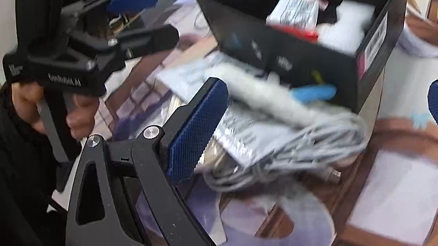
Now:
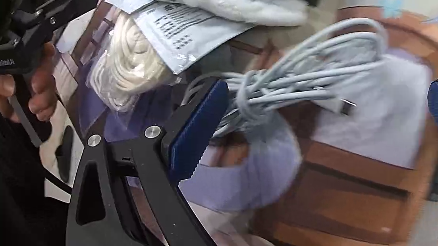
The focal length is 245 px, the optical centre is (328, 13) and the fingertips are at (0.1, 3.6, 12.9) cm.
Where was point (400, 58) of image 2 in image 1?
[423, 162]
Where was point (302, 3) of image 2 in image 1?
[347, 112]
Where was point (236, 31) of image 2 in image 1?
[293, 134]
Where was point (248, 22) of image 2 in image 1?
[304, 128]
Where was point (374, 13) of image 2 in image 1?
[405, 125]
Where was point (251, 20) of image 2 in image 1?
[307, 126]
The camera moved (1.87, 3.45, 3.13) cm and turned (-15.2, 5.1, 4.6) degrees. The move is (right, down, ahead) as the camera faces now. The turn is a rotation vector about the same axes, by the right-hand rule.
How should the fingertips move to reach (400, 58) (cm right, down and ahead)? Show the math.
In image 1: (423, 162)
Lens distortion: too large to triangulate
Depth by eye: about 14.2 cm
Right of the camera: about 4.3 cm
Down from the camera: about 2.7 cm
From the fingertips = (right, down, depth) - fingertips = (4.3, 2.7, 14.2) - (0.1, 3.6, 12.9) = (4.2, -0.9, 1.3) cm
Between the fingers? maybe
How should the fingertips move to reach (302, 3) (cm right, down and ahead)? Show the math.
In image 1: (347, 112)
Lens distortion: too large to triangulate
Depth by eye: about 16.0 cm
Right of the camera = (x - centre x) * depth / focal length = (302 - 328) * 16.0 / 245 = -1.7 cm
Down from the camera = (y - centre y) * depth / focal length = (3 - 13) * 16.0 / 245 = -0.7 cm
From the fingertips = (right, down, depth) - fingertips = (-1.7, -0.7, 16.0) - (0.1, 3.6, 12.9) = (-1.8, -4.3, 3.1) cm
Between the fingers? no
